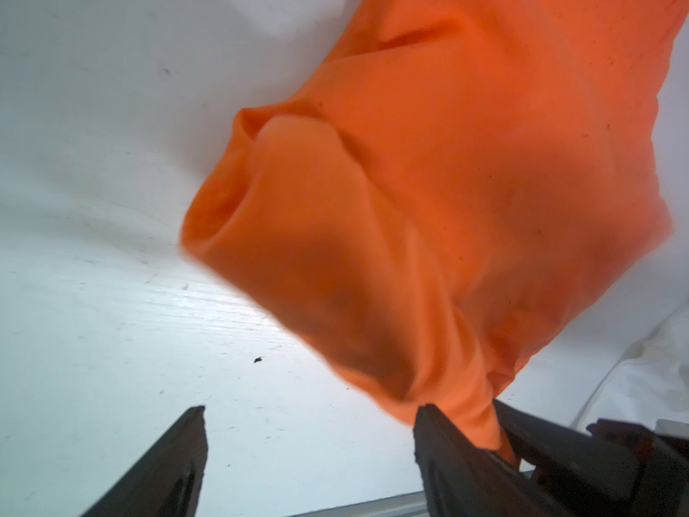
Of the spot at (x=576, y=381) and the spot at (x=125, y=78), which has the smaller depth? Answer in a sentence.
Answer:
Between the spot at (x=125, y=78) and the spot at (x=576, y=381), the nearer to the camera turns out to be the spot at (x=125, y=78).
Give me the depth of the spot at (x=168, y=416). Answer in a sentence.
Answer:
The distance between the camera and the spot at (x=168, y=416) comes out to 15.5 centimeters.
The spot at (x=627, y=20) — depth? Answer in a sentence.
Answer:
From where the picture was taken, the spot at (x=627, y=20) is about 19.8 centimeters away.
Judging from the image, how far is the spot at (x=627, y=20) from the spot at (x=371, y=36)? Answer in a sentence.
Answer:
The straight-line distance between the spot at (x=627, y=20) and the spot at (x=371, y=36) is 18.3 centimeters.
